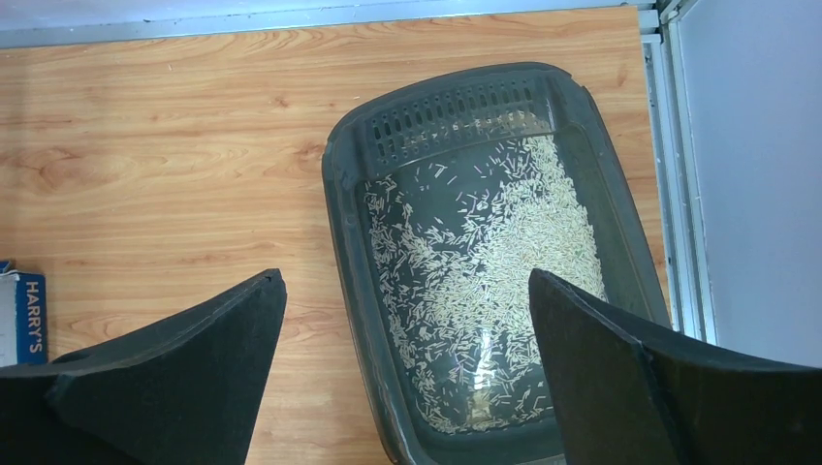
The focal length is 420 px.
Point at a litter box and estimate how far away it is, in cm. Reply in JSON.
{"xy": [478, 194], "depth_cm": 43.3}
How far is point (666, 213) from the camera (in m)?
0.44
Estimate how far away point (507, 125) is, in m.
0.38
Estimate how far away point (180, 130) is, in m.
0.47
